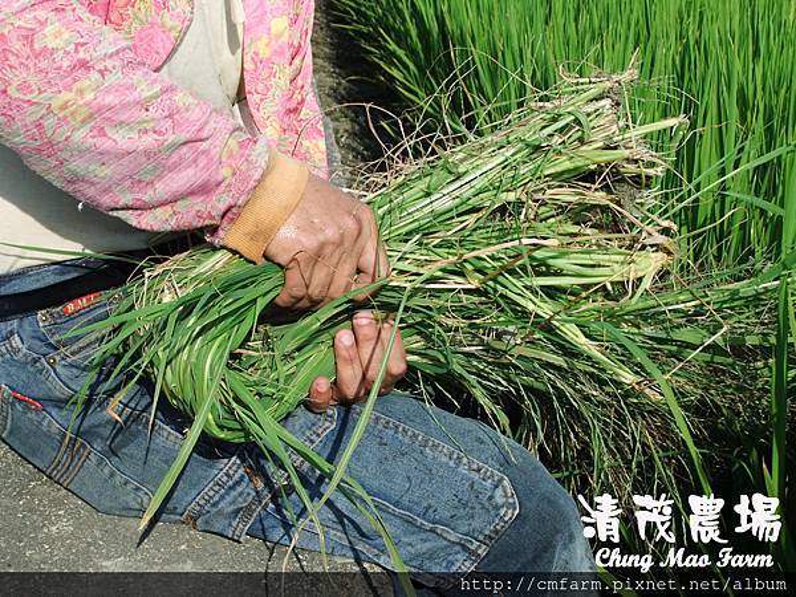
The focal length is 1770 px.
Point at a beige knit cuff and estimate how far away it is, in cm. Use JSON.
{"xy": [268, 207], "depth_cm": 137.3}
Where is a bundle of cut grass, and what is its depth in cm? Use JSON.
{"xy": [439, 292], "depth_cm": 148.6}
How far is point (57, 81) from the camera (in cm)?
127.1
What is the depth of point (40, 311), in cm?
147.7
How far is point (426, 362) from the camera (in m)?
1.521
